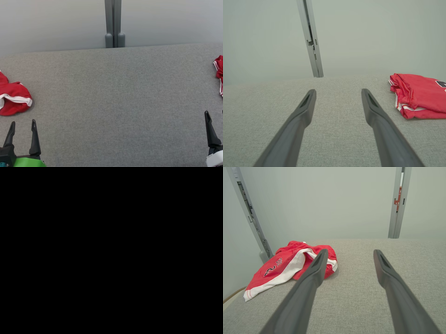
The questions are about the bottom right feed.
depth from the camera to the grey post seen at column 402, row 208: 65 cm
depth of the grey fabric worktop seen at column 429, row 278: 25 cm
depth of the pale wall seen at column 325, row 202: 73 cm
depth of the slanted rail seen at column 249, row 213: 66 cm
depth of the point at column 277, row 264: 37 cm
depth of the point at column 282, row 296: 27 cm
